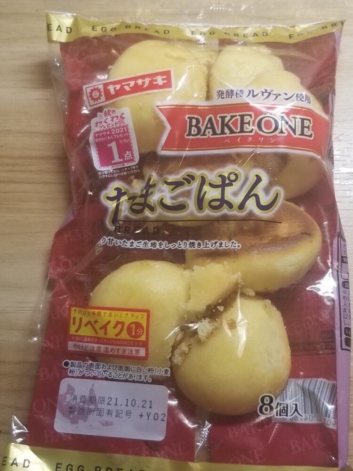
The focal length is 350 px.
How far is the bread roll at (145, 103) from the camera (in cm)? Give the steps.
Opposite edges: (153, 39), (153, 151)
True span ≈ 6.8 cm
Span in pixels = 151 − 39 = 112 px
Distance from the camera = focal length × true span / span in pixels = 350 × 6.8 / 112 = 21.2 cm
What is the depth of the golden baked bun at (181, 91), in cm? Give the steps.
Opposite edges: (206, 65), (135, 138)
True span ≈ 6.2 cm
Span in pixels = √((206 − 135)² + (138 − 65)²) = 102 px
Distance from the camera = focal length × true span / span in pixels = 350 × 6.2 / 102 = 21.3 cm
